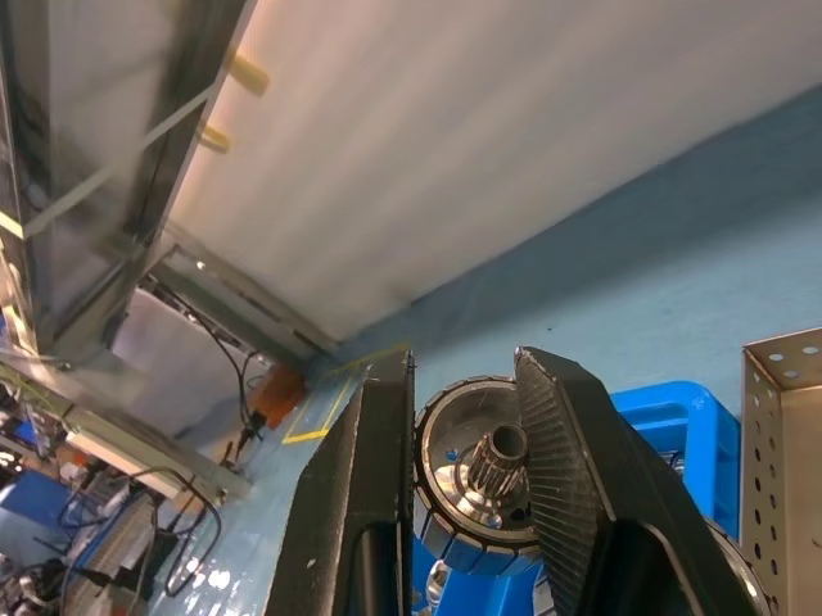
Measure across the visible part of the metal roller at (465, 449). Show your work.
True size: about 3.5 cm
Edge pixels: (458, 383), (480, 573)
Apparent size = sqrt((480 - 458)^2 + (573 - 383)^2) = 191 px
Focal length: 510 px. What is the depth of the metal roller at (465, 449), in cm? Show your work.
Depth = focal length * true size / apparent size = 510 * 3.5 / 191 = 9.3 cm
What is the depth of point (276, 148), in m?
0.770
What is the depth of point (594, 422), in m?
0.071
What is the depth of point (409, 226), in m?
0.803
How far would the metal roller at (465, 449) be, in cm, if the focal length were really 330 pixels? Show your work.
Depth = focal length * true size / apparent size = 330 * 3.5 / 191 = 6.0 cm
